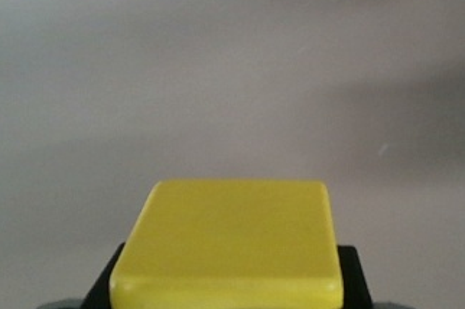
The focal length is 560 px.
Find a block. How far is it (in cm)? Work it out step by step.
Pixel: (227, 273)
Edges: (111, 298), (341, 298)
Span in pixels = 341 - 111 = 230 px
True span ~ 4.9 cm
Depth = focal length * true span / span in pixels = 560 * 4.9 / 230 = 11.9 cm
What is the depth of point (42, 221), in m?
0.312
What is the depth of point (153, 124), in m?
0.291
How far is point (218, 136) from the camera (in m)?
0.290
